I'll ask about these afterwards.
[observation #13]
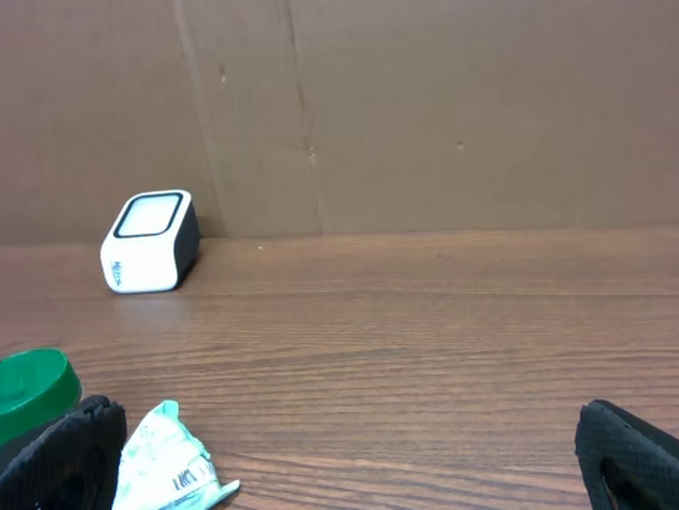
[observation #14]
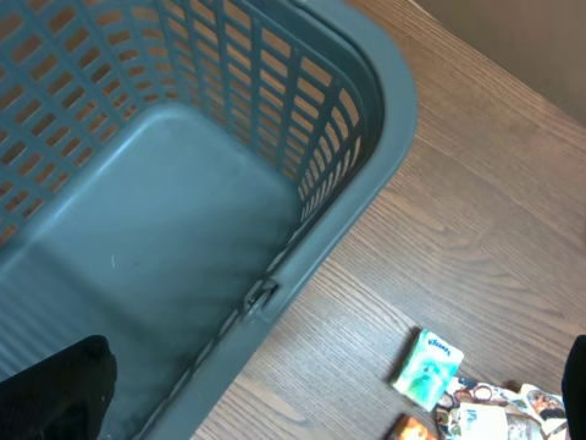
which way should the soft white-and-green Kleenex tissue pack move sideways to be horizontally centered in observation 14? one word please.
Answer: Left.
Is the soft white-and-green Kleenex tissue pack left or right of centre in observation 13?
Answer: Left.
